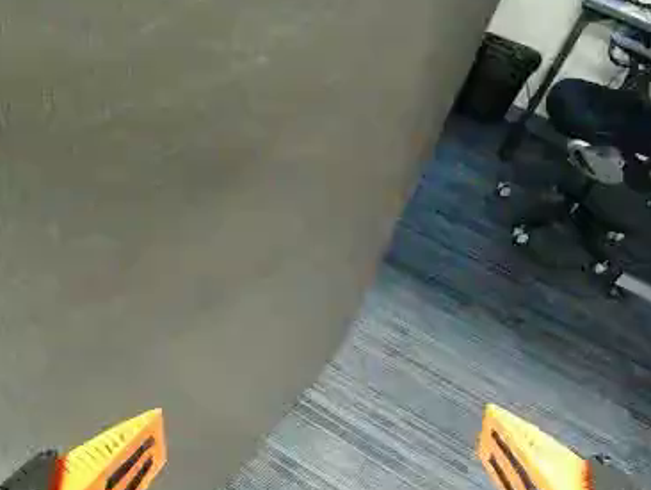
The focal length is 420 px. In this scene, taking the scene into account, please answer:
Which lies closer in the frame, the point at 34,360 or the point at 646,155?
the point at 34,360

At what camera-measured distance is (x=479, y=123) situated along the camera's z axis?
2.862 meters

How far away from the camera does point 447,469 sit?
3.434 ft

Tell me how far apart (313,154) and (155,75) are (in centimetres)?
20.9

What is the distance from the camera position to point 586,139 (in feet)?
5.732

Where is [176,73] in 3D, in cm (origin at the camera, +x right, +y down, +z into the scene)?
(-7.2, -8.1, 22.1)

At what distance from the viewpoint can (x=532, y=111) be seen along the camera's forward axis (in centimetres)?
278.4

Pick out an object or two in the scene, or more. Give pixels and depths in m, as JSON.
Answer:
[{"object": "door", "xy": [86, 196], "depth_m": 0.206}]

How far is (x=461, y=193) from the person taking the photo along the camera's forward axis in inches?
84.72

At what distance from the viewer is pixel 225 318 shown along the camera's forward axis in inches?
16.35

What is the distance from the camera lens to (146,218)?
24.9cm

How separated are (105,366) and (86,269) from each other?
9.3 cm

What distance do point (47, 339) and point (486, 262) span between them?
1751mm

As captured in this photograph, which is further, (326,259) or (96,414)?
(326,259)

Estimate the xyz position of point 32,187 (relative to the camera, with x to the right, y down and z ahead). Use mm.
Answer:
(-122, -23, 180)

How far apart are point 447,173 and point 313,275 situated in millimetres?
1821

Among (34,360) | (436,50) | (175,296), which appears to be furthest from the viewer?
(436,50)

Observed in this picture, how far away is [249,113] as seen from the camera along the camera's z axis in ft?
0.951
